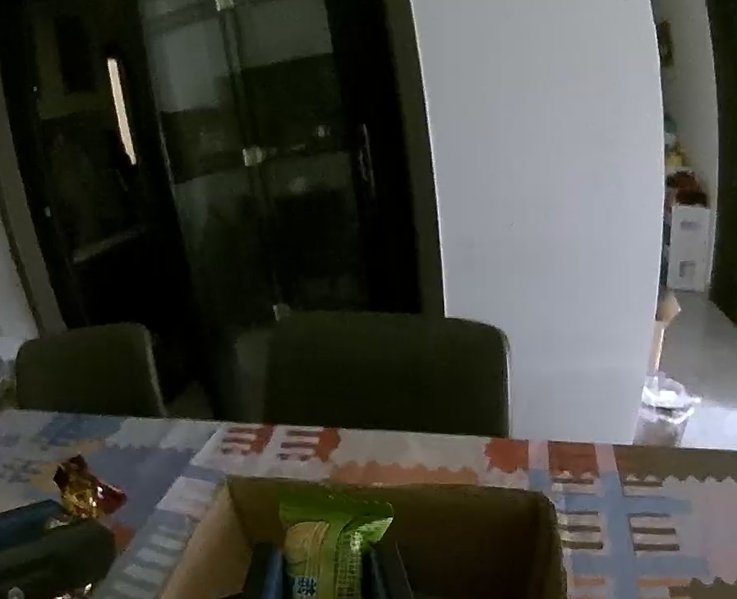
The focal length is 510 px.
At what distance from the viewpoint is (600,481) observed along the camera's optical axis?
1.664 feet

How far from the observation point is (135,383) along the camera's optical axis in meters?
0.831

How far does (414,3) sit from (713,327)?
2.537 m

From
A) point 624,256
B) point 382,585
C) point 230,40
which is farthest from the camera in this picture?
point 230,40

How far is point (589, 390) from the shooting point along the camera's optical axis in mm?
1374

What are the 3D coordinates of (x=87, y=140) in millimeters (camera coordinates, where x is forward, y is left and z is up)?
(1594, 986, 638)

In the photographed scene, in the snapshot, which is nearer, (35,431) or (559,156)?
(35,431)

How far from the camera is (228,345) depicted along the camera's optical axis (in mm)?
1720

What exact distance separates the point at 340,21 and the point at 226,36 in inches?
13.58

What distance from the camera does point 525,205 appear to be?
48.90 inches

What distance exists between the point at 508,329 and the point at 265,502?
3.700 ft

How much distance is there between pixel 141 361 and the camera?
0.832m

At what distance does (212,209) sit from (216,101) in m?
0.352

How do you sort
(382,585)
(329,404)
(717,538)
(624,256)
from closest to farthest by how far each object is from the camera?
(382,585) → (717,538) → (329,404) → (624,256)

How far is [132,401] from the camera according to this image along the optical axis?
831 millimetres

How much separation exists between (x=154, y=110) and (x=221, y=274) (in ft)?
1.966

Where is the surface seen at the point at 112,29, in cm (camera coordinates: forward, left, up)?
(142.3, 82.9, 99.7)

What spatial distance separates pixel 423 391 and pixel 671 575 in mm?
402

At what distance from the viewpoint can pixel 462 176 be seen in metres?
1.251

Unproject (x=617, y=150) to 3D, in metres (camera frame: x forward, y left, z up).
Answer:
(1.138, -0.620, 0.405)

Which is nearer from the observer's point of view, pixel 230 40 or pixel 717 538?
pixel 717 538

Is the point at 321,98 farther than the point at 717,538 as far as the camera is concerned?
Yes

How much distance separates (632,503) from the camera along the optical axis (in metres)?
0.467
